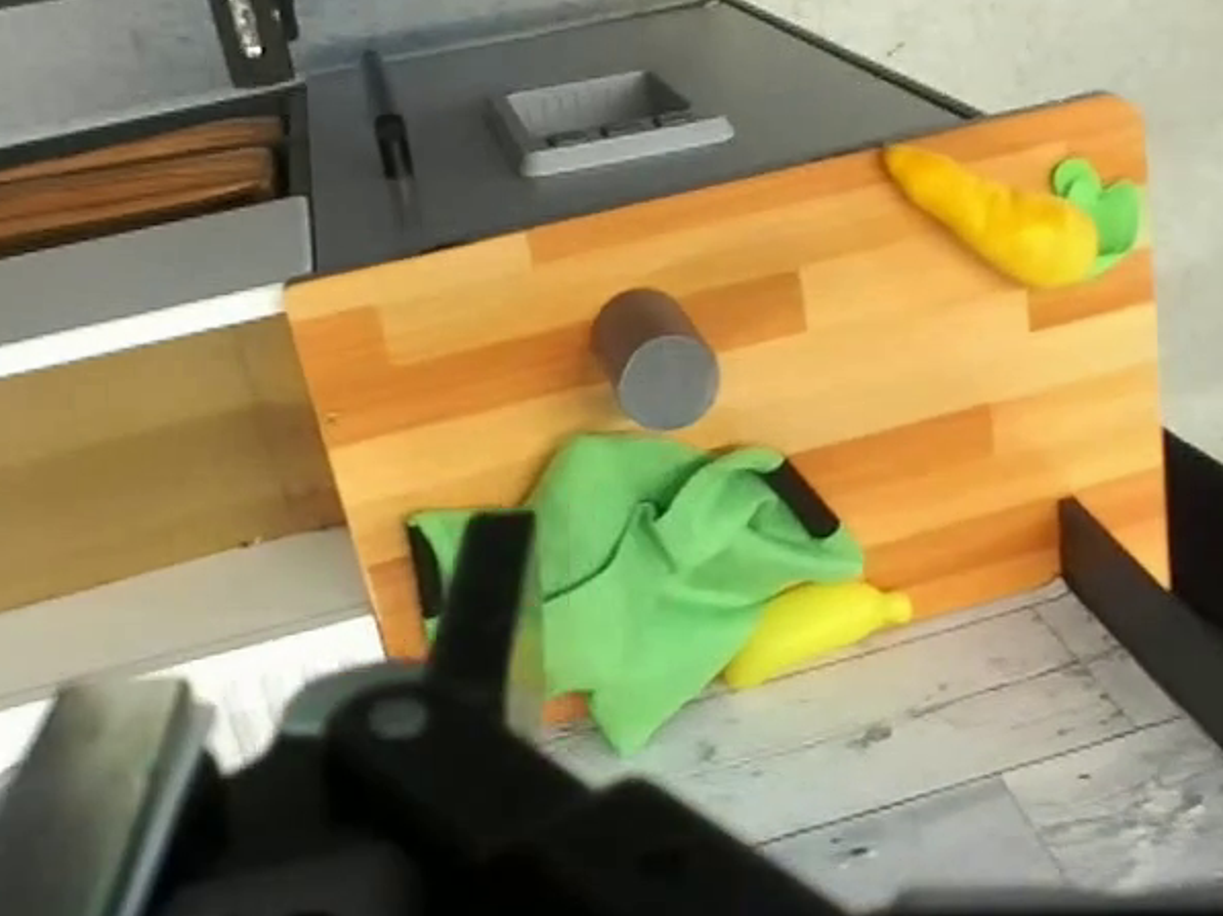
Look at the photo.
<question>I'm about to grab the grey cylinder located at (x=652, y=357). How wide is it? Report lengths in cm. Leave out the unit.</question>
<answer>4.3</answer>
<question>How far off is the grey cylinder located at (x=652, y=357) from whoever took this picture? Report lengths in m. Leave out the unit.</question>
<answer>0.619</answer>
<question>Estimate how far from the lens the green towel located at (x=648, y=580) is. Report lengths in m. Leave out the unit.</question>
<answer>0.687</answer>
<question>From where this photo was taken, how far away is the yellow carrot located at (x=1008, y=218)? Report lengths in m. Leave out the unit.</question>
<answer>0.651</answer>
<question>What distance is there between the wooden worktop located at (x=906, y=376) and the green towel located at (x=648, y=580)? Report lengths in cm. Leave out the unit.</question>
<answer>15.7</answer>
